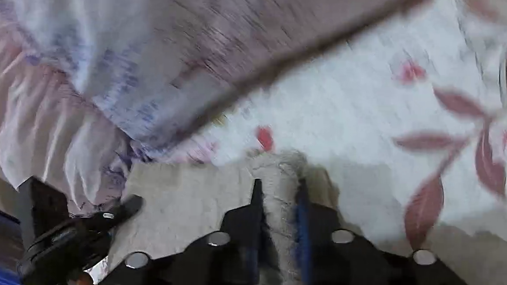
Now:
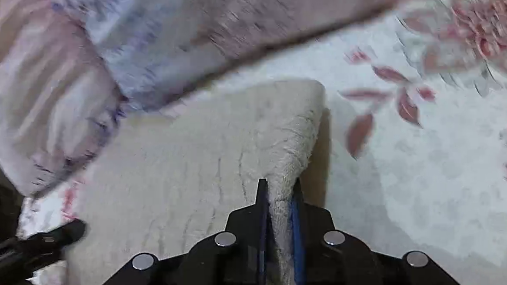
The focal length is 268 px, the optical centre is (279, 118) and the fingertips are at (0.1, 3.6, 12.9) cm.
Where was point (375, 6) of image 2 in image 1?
out of view
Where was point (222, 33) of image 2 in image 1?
[215, 59]
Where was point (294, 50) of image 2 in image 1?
[318, 63]
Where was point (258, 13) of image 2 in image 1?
[255, 24]
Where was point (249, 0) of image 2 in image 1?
[236, 10]
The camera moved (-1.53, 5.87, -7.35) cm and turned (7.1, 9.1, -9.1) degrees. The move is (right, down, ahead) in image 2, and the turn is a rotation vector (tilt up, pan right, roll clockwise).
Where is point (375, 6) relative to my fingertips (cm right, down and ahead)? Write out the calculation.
Match in image 1: out of view, so can't triangulate
Depth by eye ≈ 25.5 cm
Right of the camera ≈ 10.3 cm
Down from the camera ≈ -12.0 cm
Offset = (right, down, depth) − fingertips = (10.3, -12.0, 25.5) − (0.1, 3.6, 12.9) = (10.2, -15.6, 12.6) cm
Is that point where the fingertips would close? no
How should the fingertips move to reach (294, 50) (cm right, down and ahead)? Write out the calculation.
Match in image 1: (318, 63)
Lens distortion: small
With the camera's turn undone = (318, 63) rotated by (-7.1, -9.1, 9.1) degrees = (280, 101)
Disparity in y = 101 − 50 = 51 px
Pixels from centre = 101 − 118 = -17 px
Depth = (focal length × move down − pixels from centre × move ahead) / disparity = (268 × 5.87 − (-17) × (-7.35)) / 51 = (1573.16 − 124.95) / 51 = 1448.21 / 51 = 28.4 cm
Right of the camera ≈ 1.6 cm
Down from the camera ≈ -7.5 cm
Offset = (right, down, depth) − fingertips = (1.6, -7.5, 28.4) − (0.1, 3.6, 12.9) = (1.5, -11.1, 15.5) cm
Is that point where the fingertips would close? no
